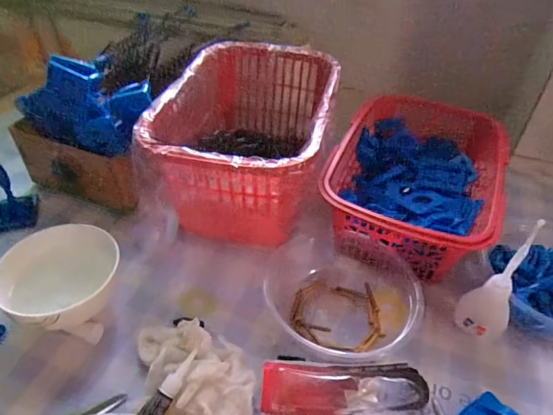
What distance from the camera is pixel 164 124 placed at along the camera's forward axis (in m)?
0.38

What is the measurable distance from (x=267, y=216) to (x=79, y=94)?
19.9 centimetres

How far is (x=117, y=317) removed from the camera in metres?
0.34

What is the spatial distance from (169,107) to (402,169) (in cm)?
24.3

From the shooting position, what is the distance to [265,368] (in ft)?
0.99

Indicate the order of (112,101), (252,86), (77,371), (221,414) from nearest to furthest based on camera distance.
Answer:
(221,414) < (77,371) < (112,101) < (252,86)

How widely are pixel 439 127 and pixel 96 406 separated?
41.6 centimetres

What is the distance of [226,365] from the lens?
29.2 cm

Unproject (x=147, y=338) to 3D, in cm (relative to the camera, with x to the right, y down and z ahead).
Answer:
(-9.8, 10.0, 32.0)

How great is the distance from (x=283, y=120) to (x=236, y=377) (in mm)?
324

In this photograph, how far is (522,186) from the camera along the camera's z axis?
0.47 metres

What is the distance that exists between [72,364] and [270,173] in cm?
20.4

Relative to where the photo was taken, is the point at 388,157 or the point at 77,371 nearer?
the point at 77,371

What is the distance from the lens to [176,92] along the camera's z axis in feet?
1.29

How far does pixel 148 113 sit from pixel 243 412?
24.6 cm

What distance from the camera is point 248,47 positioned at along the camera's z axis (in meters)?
0.48

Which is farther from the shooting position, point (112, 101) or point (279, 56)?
point (279, 56)

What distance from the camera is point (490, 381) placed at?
0.31m

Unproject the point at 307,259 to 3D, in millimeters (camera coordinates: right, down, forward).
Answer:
(27, 46, 377)

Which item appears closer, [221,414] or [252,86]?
[221,414]

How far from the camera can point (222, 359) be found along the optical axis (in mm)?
297

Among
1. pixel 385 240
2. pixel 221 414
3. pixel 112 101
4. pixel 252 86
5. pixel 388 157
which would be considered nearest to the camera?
pixel 221 414

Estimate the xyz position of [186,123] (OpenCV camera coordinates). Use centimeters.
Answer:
(-9.0, -8.5, 42.4)
